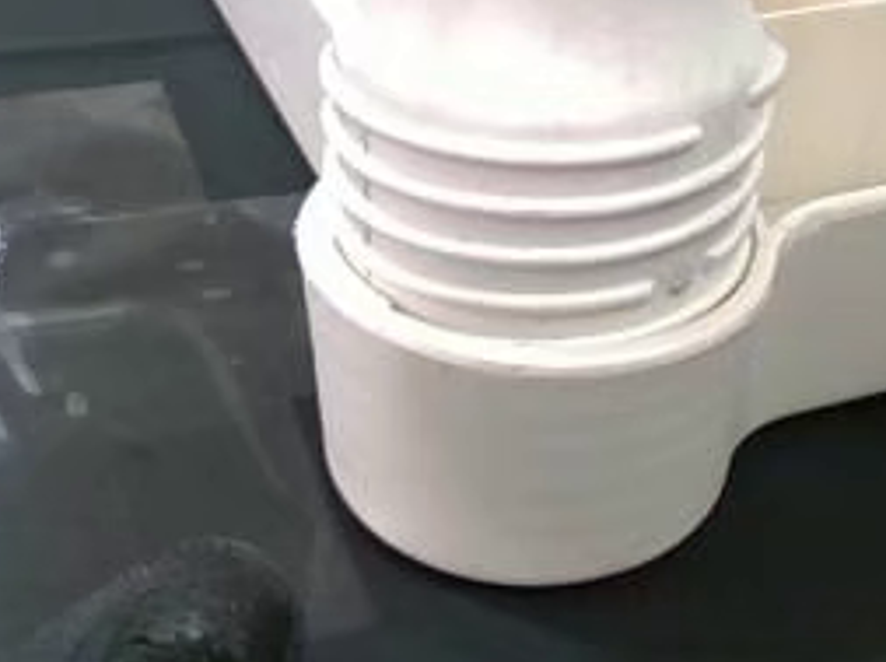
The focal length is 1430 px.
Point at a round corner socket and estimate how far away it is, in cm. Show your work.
Pixel: (527, 464)
Edges: (318, 375), (746, 420)
Size in the image = sqrt((746 - 318)^2 + (420 - 375)^2) = 430 px
Actual size ≈ 5.8 cm
Depth = focal length * actual size / size in the image = 1430 * 5.8 / 430 = 19.3 cm
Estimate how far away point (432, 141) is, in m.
0.152
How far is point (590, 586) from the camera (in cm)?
19.8
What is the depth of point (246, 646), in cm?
8.7
